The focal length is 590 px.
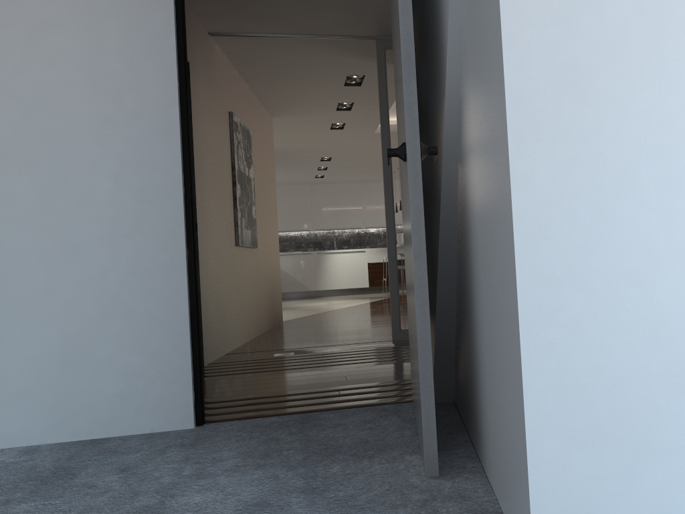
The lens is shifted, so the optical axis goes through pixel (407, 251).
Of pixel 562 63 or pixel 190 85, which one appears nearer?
pixel 562 63

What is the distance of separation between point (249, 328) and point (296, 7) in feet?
9.25

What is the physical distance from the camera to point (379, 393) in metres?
2.86

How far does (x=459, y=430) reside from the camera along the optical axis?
2162 mm

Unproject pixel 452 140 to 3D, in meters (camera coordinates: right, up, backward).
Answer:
(0.15, 0.36, -1.91)

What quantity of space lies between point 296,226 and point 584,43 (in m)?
12.2

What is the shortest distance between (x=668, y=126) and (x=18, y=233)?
233 centimetres

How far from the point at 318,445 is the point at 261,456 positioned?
0.66ft

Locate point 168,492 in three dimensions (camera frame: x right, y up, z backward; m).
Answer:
(-0.69, -0.70, -1.70)

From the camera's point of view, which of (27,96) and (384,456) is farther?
(27,96)

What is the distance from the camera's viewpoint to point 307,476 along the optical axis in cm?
177

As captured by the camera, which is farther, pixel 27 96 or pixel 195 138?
pixel 195 138

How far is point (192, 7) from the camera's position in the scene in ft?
13.6

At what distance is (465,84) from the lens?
168 centimetres

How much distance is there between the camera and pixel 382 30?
186 inches

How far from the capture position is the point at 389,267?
482 centimetres

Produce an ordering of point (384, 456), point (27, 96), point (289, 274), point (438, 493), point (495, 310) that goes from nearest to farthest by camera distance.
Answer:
point (495, 310) → point (438, 493) → point (384, 456) → point (27, 96) → point (289, 274)

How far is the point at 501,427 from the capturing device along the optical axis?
1.40 metres

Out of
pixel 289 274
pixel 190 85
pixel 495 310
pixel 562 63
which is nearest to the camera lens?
pixel 562 63

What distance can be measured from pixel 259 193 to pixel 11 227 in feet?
12.9

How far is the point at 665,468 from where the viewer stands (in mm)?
1134

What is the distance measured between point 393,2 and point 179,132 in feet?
3.35

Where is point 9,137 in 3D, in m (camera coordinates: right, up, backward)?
(-1.55, 0.44, -2.30)
